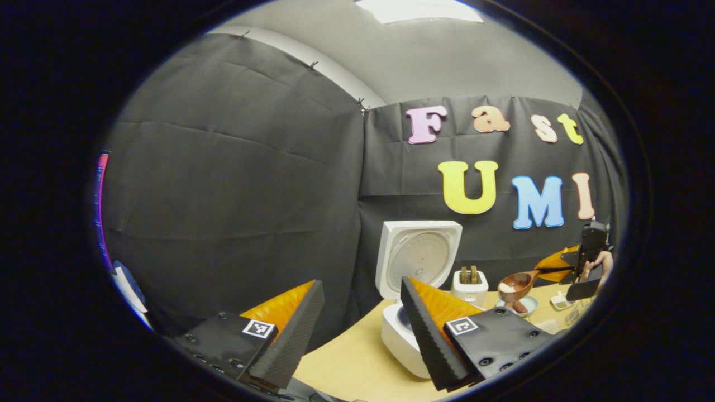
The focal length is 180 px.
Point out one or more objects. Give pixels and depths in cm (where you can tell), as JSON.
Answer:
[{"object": "chopstick holder", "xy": [469, 286], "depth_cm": 51.6}, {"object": "white rice cooker", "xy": [397, 335], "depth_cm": 32.4}, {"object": "wooden spoon", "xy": [516, 285]}]

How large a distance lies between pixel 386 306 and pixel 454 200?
29.09 inches

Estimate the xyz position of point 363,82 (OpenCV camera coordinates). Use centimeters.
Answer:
(8.5, -234.9, 236.9)

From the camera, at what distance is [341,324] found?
1009mm

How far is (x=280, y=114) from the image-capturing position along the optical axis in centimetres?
72.5

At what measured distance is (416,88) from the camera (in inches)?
88.74

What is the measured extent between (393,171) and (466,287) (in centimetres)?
92.2

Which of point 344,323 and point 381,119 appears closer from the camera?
point 344,323

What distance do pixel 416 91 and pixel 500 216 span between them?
2.755 meters

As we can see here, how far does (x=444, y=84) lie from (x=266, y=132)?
2.780m

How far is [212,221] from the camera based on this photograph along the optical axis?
19.10 inches

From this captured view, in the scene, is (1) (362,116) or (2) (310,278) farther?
(1) (362,116)

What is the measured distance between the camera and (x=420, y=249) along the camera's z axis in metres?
0.476

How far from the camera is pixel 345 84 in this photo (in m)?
2.006

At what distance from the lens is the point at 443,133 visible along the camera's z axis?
1.014 m

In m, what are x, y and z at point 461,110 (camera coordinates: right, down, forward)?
(0.732, -0.754, 0.941)

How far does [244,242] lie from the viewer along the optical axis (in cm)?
59.9

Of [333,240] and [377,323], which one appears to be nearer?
[377,323]
